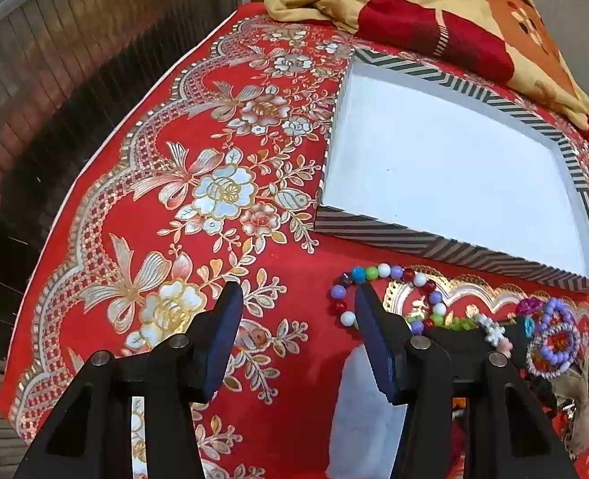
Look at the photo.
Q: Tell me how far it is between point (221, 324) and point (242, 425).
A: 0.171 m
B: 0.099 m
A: B
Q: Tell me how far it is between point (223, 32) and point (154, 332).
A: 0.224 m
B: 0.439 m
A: B
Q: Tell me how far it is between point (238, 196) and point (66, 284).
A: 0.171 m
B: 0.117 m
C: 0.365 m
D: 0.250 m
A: A
